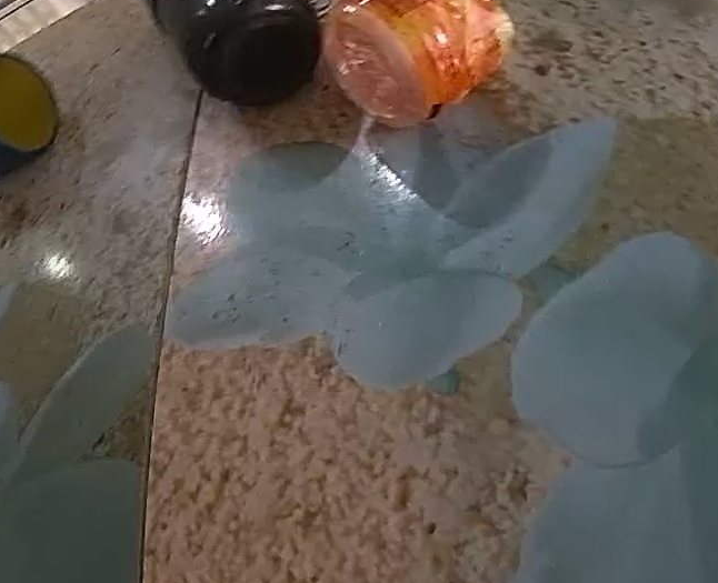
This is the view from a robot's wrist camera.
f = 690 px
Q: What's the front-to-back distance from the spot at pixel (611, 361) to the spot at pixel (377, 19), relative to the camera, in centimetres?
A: ~3.6 centimetres
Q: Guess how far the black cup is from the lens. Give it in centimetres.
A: ~30.5 centimetres
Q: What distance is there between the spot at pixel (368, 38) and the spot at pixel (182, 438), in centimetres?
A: ~17.8 centimetres
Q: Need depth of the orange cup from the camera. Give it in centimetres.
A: ~25.4 centimetres
